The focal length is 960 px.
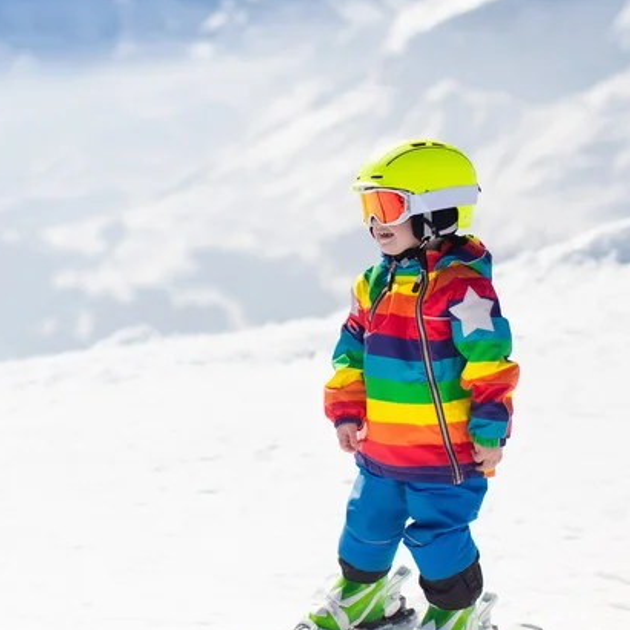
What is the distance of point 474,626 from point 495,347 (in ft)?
3.57

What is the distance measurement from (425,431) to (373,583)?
757mm

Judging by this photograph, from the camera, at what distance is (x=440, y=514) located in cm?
342

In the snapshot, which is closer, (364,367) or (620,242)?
(364,367)

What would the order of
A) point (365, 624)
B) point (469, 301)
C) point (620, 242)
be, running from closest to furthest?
1. point (469, 301)
2. point (365, 624)
3. point (620, 242)

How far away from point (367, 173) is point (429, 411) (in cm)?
87

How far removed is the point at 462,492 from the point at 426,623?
517mm

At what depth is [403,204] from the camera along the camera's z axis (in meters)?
3.39

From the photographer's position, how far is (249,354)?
923cm

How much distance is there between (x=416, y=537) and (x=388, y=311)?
821mm

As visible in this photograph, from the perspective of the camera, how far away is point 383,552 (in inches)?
144

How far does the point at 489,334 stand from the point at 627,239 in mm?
7700

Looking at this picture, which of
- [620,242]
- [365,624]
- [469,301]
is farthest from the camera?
[620,242]

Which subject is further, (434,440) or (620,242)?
(620,242)

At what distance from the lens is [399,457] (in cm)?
345

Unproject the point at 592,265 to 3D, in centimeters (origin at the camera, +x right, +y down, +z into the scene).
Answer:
(294, -52, 1022)

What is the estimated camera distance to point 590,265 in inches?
403

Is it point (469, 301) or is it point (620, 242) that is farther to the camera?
point (620, 242)

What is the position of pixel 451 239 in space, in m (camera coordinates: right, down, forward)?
(0.49, -0.27, 3.43)

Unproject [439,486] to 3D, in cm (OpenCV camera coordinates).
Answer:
(44, 61, 341)

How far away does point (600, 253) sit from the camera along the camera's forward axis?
34.1 feet

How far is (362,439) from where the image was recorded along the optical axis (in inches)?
143

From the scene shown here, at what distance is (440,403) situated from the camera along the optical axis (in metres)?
3.34
